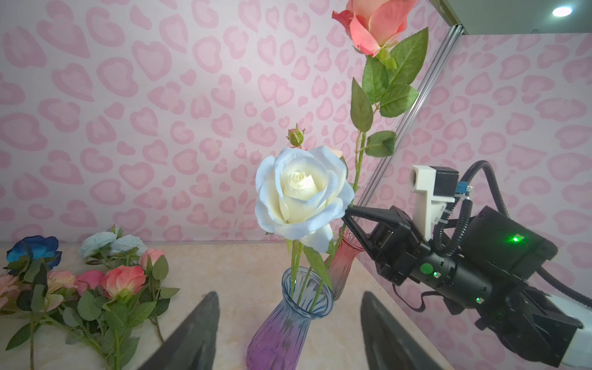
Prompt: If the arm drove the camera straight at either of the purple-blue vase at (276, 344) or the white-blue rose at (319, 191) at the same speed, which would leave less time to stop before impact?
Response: the white-blue rose

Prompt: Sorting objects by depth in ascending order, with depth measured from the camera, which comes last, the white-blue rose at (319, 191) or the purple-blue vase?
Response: the purple-blue vase

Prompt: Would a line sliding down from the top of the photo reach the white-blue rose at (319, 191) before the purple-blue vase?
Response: yes

